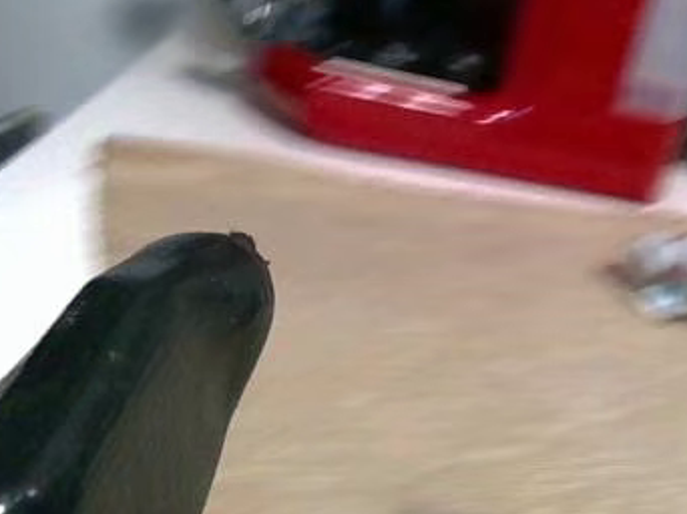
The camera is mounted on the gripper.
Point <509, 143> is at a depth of 17 in.
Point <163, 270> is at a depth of 3 in.
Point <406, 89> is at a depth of 17 in.
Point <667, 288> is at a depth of 12 in.
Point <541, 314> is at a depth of 11 in.
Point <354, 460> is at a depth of 7 in.
